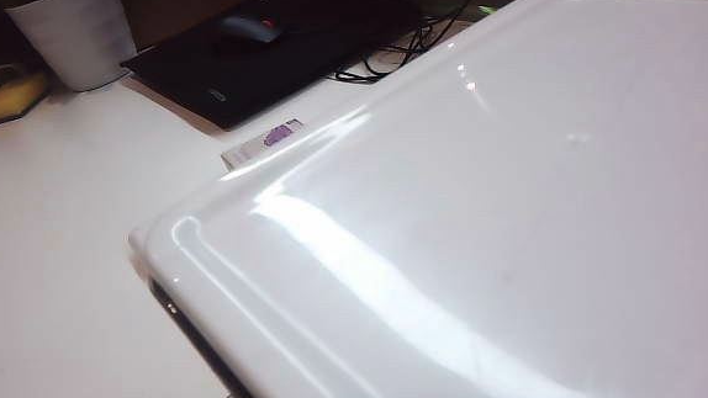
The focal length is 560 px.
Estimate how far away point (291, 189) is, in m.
0.14
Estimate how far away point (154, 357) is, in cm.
35.4
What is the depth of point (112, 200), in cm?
54.4
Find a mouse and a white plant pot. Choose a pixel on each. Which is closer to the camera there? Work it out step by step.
Mouse: pixel (236, 30), depth ≈ 69.8 cm
White plant pot: pixel (77, 26), depth ≈ 80.3 cm
Depths: 69.8 < 80.3
Closer: mouse
